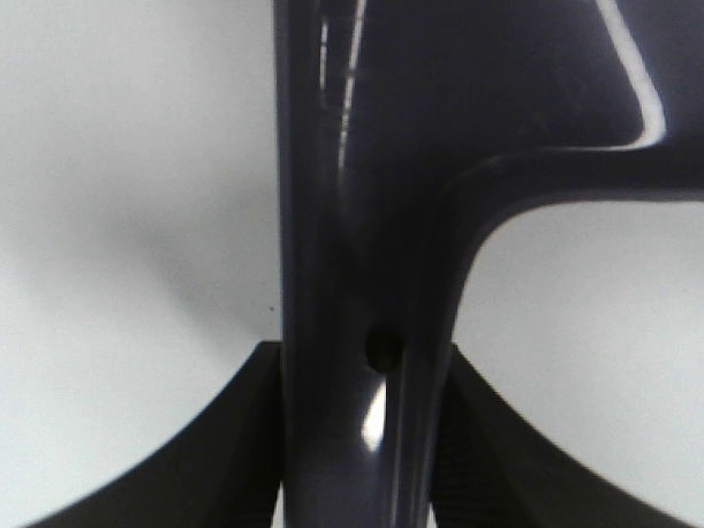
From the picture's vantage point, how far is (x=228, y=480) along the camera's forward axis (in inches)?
2.82

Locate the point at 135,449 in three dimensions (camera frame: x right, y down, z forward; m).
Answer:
(-0.059, 0.050, 0.160)

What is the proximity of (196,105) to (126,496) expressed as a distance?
7.8 centimetres

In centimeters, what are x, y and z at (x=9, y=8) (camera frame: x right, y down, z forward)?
(-6.6, -4.9, 10.9)

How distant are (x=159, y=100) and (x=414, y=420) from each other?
0.085m

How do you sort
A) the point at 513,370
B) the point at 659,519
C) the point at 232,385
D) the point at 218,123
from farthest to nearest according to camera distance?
the point at 513,370
the point at 218,123
the point at 232,385
the point at 659,519

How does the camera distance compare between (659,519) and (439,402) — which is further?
(439,402)

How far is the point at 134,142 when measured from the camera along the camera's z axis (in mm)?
121

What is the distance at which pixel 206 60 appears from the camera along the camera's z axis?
0.113 meters

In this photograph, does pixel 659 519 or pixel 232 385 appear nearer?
pixel 659 519

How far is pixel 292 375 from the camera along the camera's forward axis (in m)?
0.125

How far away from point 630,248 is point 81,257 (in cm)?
12.8

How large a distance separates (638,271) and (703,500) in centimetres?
8.3

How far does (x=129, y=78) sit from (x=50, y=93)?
1.7 cm

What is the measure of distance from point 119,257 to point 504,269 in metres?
0.090

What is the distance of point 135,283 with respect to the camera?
0.136 m

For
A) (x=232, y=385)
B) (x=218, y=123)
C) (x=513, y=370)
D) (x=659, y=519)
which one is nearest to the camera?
(x=659, y=519)

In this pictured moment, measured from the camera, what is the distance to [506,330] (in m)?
0.143

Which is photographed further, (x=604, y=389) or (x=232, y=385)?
(x=604, y=389)

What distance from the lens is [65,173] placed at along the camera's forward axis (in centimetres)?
12.4

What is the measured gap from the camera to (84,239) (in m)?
0.131

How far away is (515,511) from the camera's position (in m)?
0.066

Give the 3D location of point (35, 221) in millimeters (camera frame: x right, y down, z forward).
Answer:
(-71, -10, 129)
